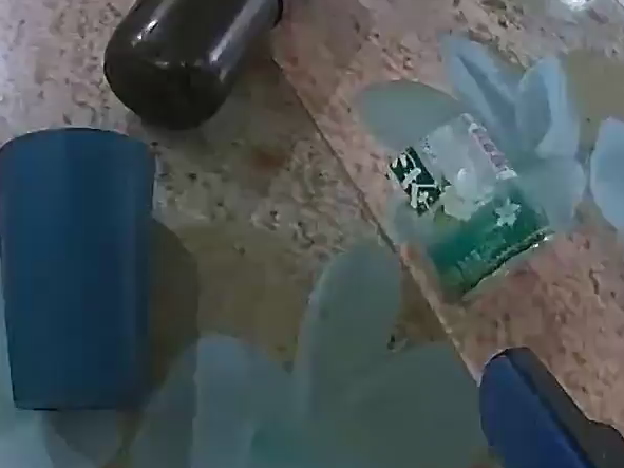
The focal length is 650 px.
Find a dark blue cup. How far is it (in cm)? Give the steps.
Location: (73, 192)
Opposite edges: (74, 128), (74, 409)
Apparent size = 409 - 128 = 281 px
Actual size: about 11.6 cm
Depth = focal length * actual size / apparent size = 650 * 11.6 / 281 = 26.8 cm
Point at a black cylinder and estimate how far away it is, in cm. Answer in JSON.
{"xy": [178, 49], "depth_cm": 31.3}
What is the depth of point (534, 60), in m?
0.42
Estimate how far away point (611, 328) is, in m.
0.33
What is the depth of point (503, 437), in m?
0.10
